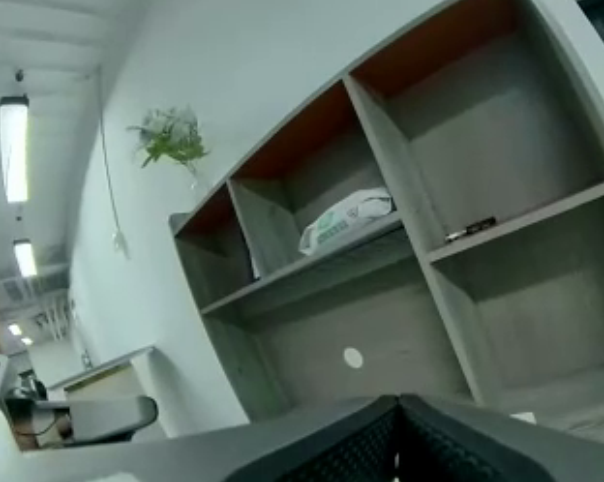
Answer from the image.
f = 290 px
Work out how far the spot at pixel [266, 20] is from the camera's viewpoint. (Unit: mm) around 672 millimetres
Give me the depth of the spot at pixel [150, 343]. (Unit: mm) around 1588 millimetres
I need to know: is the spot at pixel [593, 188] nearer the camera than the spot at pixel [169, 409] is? yes
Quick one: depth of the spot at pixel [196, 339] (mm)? around 1141 millimetres
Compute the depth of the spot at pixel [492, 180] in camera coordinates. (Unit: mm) around 363 millimetres
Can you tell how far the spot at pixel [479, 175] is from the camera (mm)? around 376 millimetres
